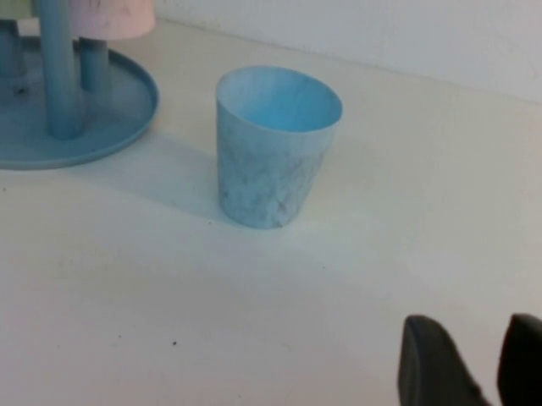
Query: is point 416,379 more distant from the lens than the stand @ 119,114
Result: No.
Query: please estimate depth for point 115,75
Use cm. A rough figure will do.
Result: 47 cm.
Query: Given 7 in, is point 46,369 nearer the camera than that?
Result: No.
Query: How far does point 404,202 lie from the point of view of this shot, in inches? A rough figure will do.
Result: 16 in.
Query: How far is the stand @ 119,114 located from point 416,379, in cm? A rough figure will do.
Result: 38 cm.
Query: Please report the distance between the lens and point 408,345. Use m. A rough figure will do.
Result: 0.11 m.
